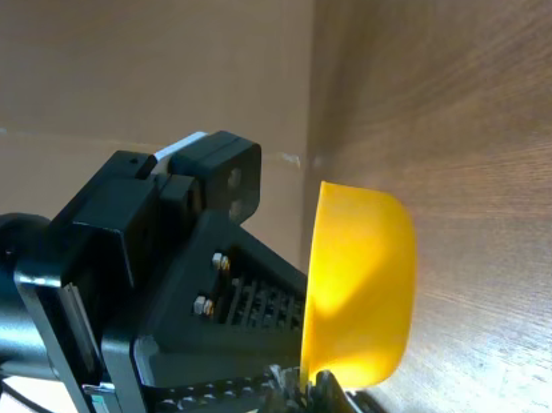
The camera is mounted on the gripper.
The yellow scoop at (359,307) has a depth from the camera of 11.0 centimetres.
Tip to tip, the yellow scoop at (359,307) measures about 5.4 centimetres.
